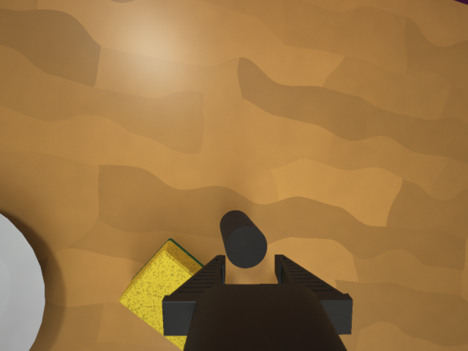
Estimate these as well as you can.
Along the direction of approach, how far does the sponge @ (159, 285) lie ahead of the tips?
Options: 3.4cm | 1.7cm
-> 1.7cm
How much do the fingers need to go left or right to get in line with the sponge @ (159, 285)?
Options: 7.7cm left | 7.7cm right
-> 7.7cm left
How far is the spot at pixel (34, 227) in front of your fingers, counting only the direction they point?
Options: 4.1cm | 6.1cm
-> 4.1cm
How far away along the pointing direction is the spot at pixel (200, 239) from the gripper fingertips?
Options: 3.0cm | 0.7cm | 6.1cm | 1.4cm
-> 6.1cm
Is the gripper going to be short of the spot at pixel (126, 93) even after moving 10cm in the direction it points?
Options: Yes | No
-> No
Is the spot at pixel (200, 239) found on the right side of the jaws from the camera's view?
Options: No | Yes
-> No
